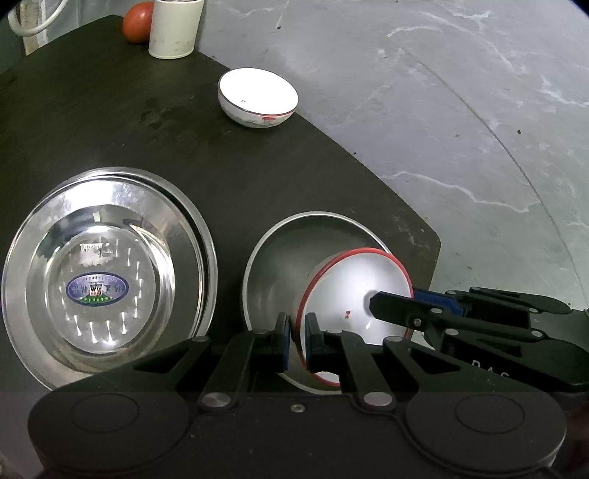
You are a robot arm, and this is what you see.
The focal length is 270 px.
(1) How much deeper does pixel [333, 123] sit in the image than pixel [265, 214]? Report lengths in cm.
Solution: 6.3 centimetres
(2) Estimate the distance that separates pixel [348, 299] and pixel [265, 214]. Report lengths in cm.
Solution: 11.1 centimetres
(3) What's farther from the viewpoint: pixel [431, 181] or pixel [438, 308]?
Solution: pixel [431, 181]
